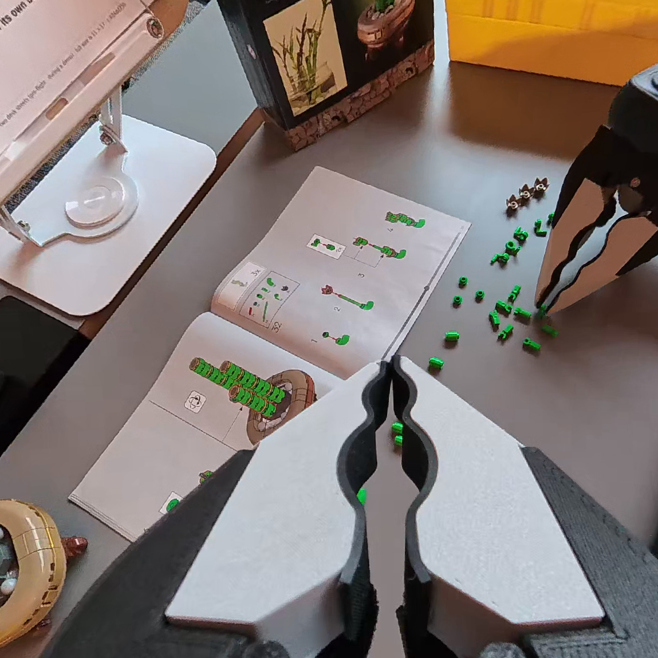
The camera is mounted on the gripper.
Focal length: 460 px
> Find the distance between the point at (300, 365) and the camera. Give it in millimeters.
403 millimeters.
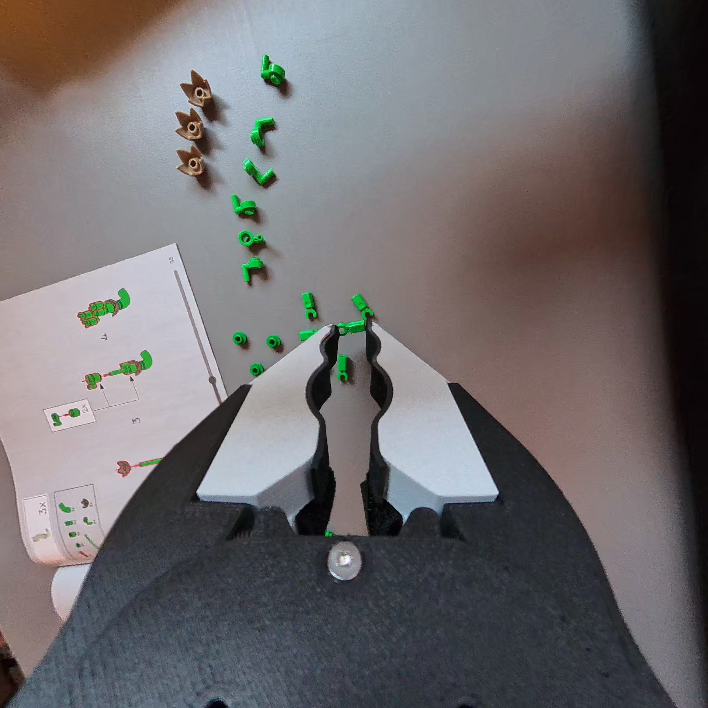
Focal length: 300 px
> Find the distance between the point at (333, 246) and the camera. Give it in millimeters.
162 millimeters.
